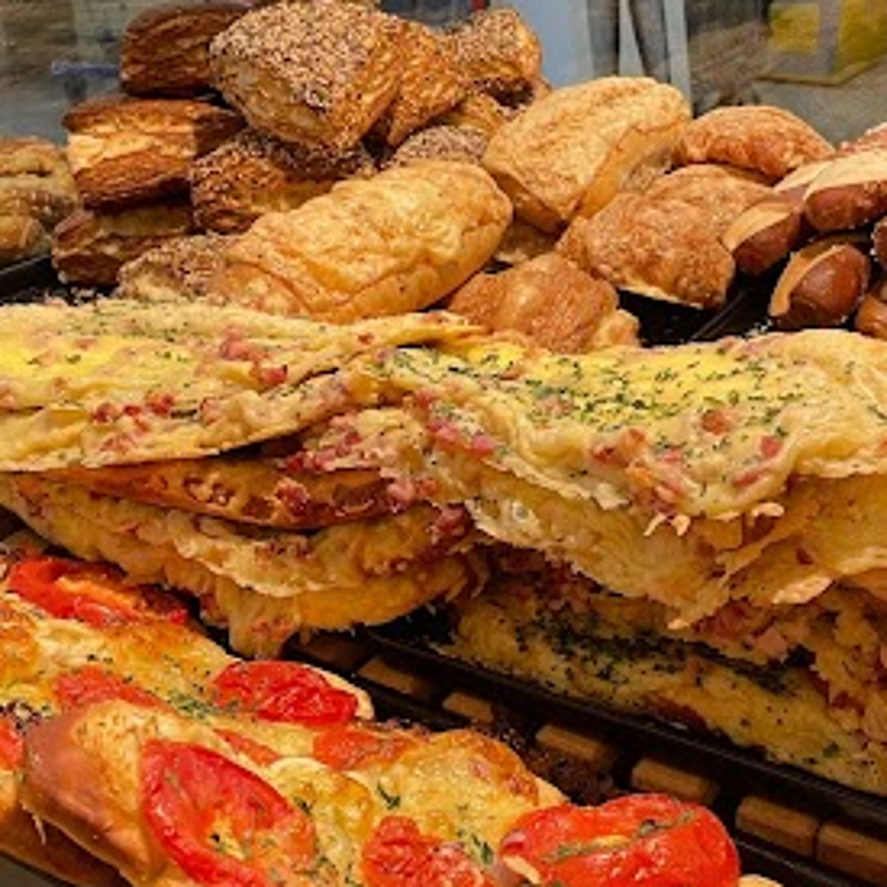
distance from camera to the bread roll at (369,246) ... 77.0 centimeters.
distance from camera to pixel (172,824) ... 54.0 centimeters.
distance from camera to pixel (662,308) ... 79.7 centimeters.
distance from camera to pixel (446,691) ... 65.5 centimeters.
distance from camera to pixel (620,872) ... 55.5 centimeters.
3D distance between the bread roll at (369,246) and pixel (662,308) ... 11.3 centimeters.
